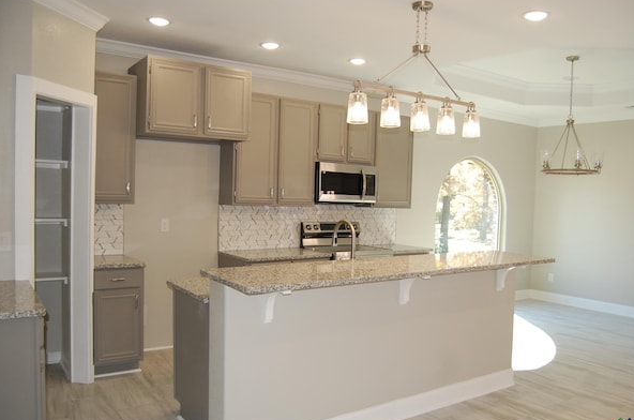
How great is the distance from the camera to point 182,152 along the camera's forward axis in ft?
15.5

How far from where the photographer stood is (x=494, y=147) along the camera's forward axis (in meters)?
7.20

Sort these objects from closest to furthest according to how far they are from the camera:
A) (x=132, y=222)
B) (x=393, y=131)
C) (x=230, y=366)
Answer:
(x=230, y=366), (x=132, y=222), (x=393, y=131)

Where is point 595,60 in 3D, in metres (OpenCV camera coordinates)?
(2.74, -1.47, 5.18)

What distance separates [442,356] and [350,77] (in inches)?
120

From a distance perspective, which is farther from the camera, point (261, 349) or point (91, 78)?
point (91, 78)

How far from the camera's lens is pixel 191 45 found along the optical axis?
4.39 meters

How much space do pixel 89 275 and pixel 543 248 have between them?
6312mm

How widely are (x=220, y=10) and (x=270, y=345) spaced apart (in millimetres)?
2199

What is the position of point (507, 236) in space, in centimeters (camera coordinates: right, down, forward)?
(269, 37, 744)

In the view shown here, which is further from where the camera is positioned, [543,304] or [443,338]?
[543,304]

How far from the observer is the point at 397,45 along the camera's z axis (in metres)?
4.20

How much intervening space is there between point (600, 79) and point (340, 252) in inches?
147

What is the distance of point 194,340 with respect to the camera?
301 cm

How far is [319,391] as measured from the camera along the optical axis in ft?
9.83

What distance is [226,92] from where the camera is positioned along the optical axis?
14.6ft

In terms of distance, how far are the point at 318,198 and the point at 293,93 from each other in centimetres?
110

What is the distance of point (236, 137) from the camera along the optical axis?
14.9ft

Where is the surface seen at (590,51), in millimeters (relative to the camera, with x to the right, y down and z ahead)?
(2549, -1471, 4913)

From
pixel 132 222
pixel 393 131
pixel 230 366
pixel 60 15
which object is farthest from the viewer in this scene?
pixel 393 131

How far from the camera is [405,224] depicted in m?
6.25

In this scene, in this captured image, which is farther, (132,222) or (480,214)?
(480,214)

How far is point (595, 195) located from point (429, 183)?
7.97ft
